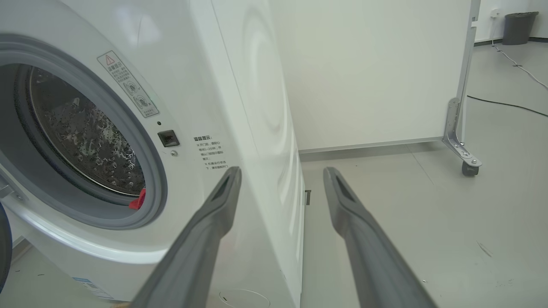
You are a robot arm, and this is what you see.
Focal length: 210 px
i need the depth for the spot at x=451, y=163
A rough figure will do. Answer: It's about 78 centimetres away.
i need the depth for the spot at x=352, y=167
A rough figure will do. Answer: That's 90 centimetres.
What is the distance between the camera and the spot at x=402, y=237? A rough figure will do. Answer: 58 centimetres.
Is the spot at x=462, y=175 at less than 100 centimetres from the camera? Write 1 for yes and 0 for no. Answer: 1
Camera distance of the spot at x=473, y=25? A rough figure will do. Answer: That's 61 centimetres.
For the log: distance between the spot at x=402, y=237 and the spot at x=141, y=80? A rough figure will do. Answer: Somewhere around 69 centimetres.
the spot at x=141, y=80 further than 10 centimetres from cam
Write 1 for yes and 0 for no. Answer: 1
